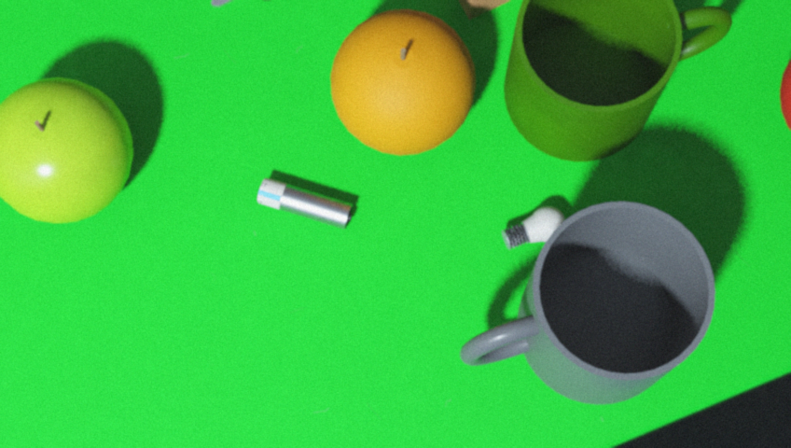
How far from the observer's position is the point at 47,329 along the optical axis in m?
0.73

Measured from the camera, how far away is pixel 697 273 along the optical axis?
660mm

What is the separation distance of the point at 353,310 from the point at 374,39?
0.14 meters

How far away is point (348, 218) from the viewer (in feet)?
2.42

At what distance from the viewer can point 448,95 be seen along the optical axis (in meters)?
0.70

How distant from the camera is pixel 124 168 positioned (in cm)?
71.2

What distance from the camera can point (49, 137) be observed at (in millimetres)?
685

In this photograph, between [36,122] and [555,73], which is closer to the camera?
[36,122]

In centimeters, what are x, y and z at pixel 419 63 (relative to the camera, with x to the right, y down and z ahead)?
(1.2, -8.1, 69.4)

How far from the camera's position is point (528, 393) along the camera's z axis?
0.72 metres

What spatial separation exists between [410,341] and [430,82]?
0.455 ft

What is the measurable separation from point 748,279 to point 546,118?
0.471ft

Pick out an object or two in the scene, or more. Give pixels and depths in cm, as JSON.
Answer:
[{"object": "mug", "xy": [607, 305], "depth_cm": 73.0}, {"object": "battery", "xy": [305, 203], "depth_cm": 73.4}]

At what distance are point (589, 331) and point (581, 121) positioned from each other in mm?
114

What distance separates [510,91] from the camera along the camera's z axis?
73.4cm

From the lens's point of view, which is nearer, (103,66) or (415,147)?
(415,147)

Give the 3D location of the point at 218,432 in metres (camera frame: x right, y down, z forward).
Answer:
(-0.092, 0.109, 0.717)

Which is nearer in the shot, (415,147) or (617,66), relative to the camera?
(415,147)
